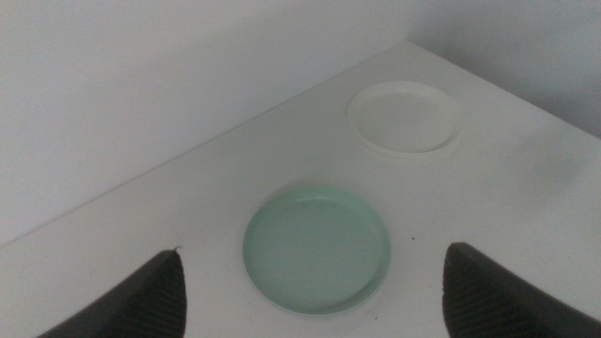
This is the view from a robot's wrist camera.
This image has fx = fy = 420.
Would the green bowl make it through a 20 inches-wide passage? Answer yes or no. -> Yes
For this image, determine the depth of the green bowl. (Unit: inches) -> About 21.8 inches.
